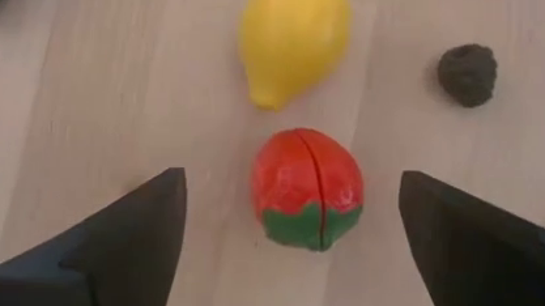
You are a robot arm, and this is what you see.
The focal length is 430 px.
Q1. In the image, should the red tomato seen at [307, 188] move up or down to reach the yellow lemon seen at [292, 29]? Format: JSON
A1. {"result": "up"}

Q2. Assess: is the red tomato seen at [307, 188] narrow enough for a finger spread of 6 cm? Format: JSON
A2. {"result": true}

